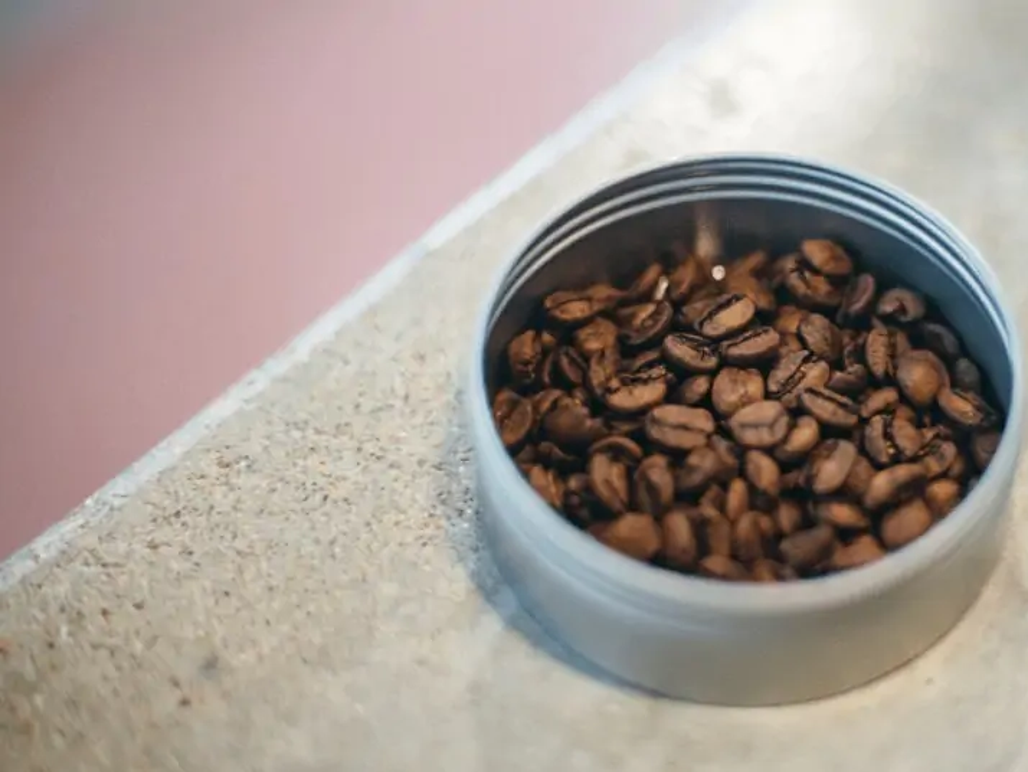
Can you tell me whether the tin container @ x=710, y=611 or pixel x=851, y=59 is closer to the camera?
That's the tin container @ x=710, y=611.

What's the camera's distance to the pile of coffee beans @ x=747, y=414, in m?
It's roughly 0.318 m from the lens.

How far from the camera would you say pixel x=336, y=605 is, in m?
0.323 m or so.

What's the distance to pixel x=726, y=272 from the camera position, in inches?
Looks like 13.7 in.

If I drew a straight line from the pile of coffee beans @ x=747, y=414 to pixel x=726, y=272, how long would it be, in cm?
My estimate is 3.7 cm.

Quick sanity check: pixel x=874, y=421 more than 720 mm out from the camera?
Nope.

